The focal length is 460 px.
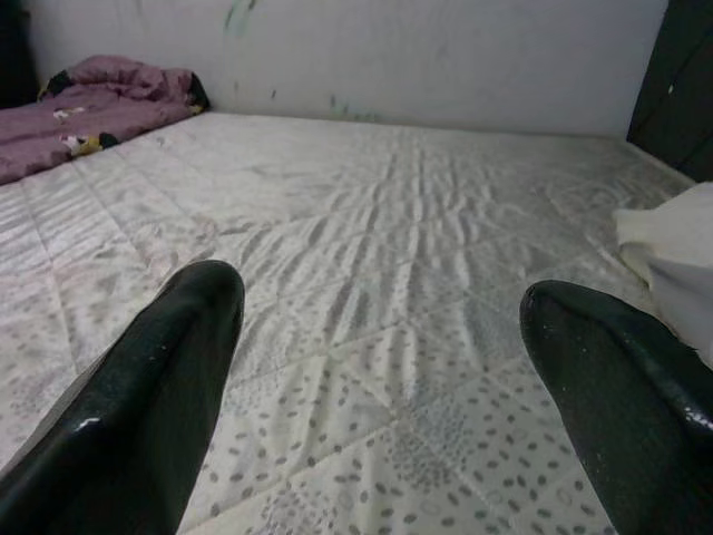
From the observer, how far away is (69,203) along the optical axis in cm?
71.9

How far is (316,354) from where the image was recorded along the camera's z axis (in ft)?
1.347

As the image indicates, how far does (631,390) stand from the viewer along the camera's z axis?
0.066 m

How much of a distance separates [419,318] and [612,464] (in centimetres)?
39.9

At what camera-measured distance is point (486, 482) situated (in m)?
0.303

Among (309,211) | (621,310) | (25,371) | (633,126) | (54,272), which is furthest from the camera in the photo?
(633,126)

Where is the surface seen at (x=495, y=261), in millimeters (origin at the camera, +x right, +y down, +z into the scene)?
(180, -6, 593)

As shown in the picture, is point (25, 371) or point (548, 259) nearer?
point (25, 371)

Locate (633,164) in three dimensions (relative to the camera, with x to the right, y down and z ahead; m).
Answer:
(0.632, -0.234, 1.028)

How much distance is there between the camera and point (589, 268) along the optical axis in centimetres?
59.4

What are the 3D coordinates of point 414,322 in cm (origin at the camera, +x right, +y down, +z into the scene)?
(5.8, 5.8, 46.3)

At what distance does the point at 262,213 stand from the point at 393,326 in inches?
13.43

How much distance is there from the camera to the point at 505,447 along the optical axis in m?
0.330

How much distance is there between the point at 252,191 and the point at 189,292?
0.735 meters

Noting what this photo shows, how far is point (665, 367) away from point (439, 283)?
0.476 meters

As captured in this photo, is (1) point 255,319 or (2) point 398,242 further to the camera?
(2) point 398,242

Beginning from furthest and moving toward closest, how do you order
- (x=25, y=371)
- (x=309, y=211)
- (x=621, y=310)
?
(x=309, y=211) → (x=25, y=371) → (x=621, y=310)

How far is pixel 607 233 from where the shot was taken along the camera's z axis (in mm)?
693

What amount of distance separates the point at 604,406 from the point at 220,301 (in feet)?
0.230

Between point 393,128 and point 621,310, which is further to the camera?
point 393,128

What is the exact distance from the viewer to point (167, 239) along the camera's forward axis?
61.5cm

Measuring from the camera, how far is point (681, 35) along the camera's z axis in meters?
1.012

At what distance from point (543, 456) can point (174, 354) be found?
1.080 ft
